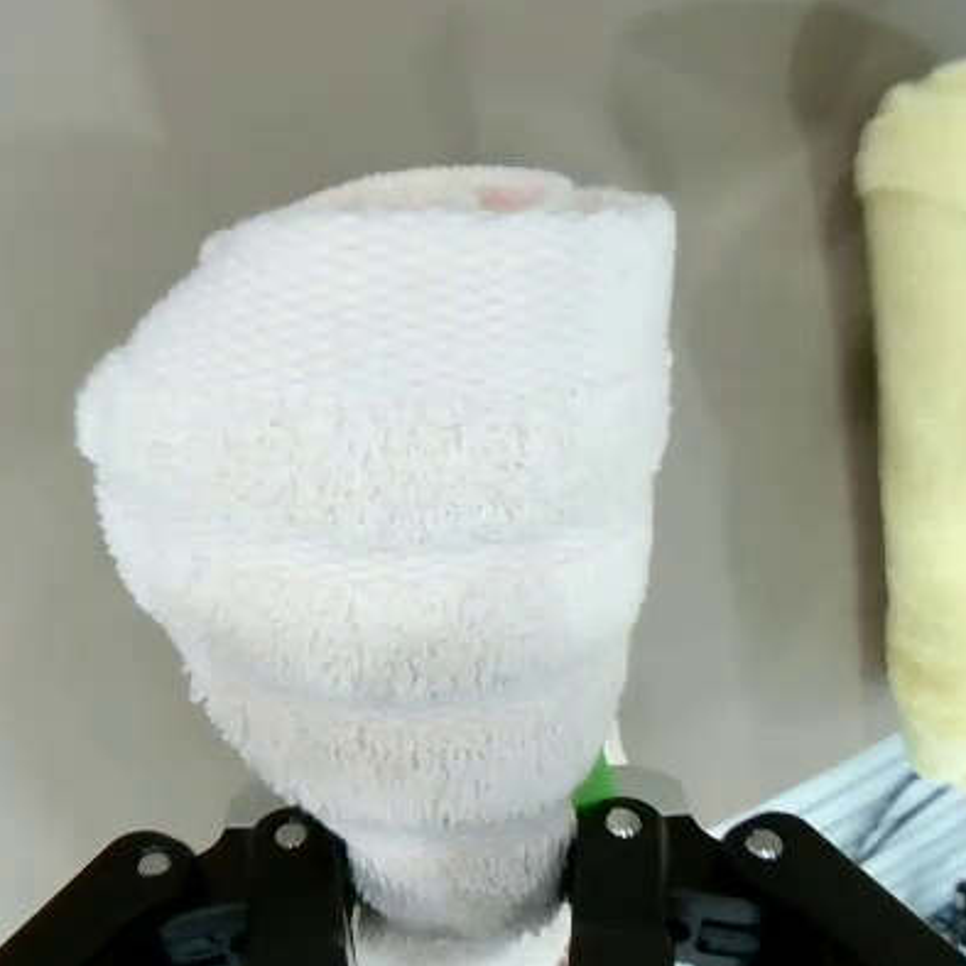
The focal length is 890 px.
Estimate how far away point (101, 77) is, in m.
0.166
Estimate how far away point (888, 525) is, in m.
0.233
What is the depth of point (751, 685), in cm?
26.5
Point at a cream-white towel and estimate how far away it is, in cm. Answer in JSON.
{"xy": [373, 442], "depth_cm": 8.2}
